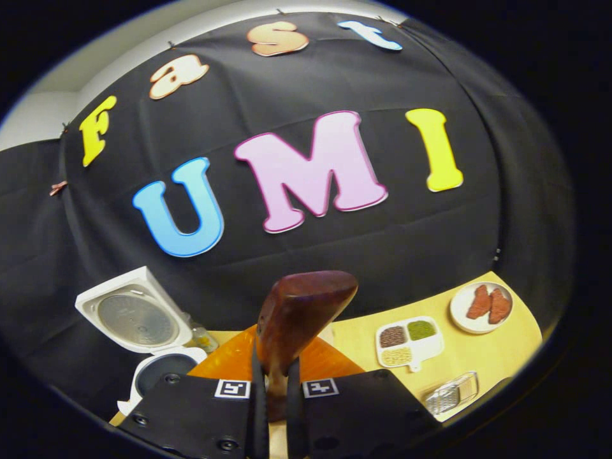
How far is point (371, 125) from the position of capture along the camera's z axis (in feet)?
1.632

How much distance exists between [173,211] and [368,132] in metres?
0.642

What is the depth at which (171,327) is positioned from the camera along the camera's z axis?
320mm

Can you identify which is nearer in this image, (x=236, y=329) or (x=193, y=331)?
(x=193, y=331)

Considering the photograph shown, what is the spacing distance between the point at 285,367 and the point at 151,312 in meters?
0.386

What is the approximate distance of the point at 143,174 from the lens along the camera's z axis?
487 millimetres

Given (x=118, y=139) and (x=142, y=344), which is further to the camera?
(x=118, y=139)

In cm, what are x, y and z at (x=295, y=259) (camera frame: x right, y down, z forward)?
(-2.9, 9.8, 59.7)

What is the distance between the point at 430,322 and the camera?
0.406m

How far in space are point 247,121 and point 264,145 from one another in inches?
3.89

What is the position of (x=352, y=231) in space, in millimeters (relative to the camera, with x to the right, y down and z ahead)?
(132, 7, 577)

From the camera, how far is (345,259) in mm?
600

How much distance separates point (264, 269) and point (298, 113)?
20.75 inches

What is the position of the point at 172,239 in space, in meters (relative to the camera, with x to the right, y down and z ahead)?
(-0.422, 0.035, 0.557)

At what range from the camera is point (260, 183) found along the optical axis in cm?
53.4

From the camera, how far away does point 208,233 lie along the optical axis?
1.856 feet

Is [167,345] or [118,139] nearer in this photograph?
[167,345]

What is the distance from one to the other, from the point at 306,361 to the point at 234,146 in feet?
1.871

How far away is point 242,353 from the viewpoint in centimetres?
8.8

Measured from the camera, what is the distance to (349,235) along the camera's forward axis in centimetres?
58.0

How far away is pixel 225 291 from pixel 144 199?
1.449 feet
